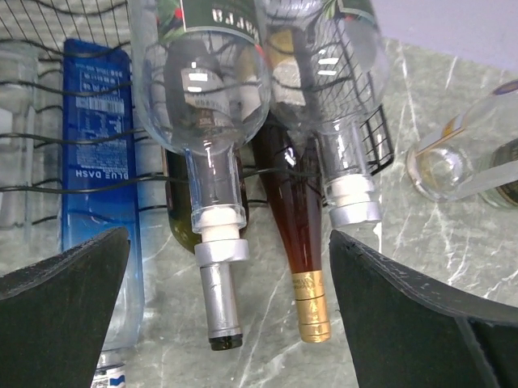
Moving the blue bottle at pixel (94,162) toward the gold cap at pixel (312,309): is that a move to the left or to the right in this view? right
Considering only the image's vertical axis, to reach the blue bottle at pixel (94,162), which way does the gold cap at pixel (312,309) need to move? up
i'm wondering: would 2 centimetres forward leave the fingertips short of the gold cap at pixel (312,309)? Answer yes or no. Yes
